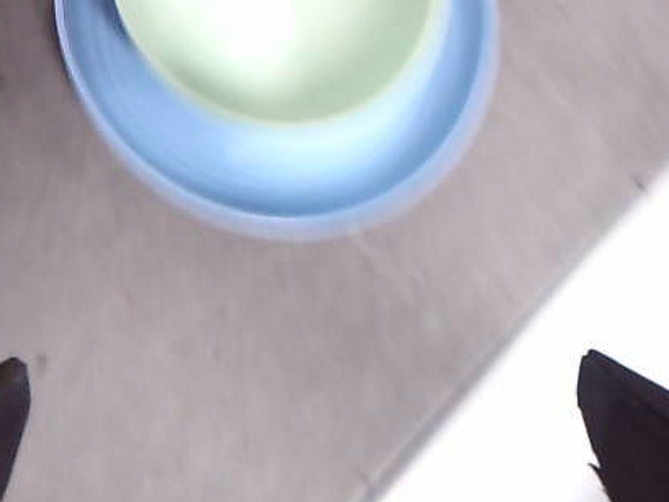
> Please identify which of the point at (205, 131) and the point at (538, 76) is nearest the camera.
The point at (205, 131)
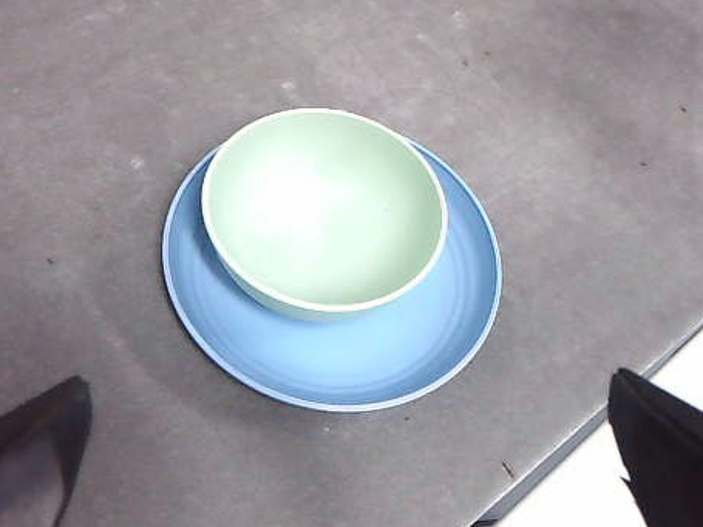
> Please identify which of the bowl at (323, 209) and the point at (607, 48) is nearest the camera.
The bowl at (323, 209)
